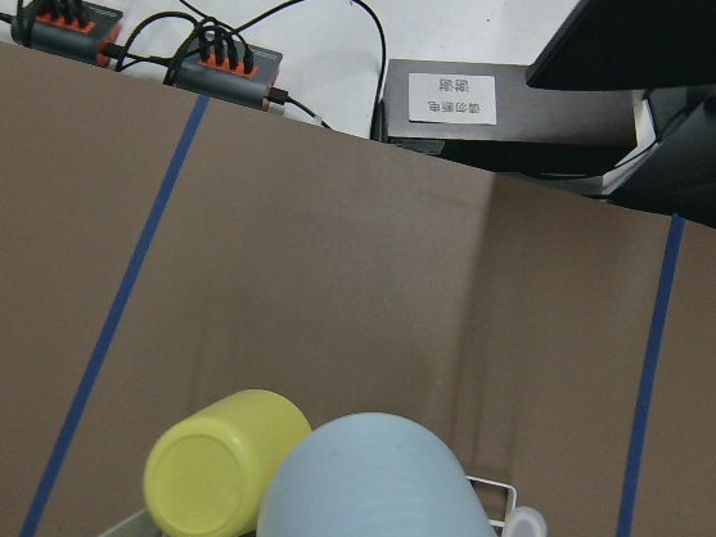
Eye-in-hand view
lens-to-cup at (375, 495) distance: 159 mm
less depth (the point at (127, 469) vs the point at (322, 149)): the point at (127, 469)
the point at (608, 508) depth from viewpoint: 430 mm
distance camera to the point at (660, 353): 459 mm
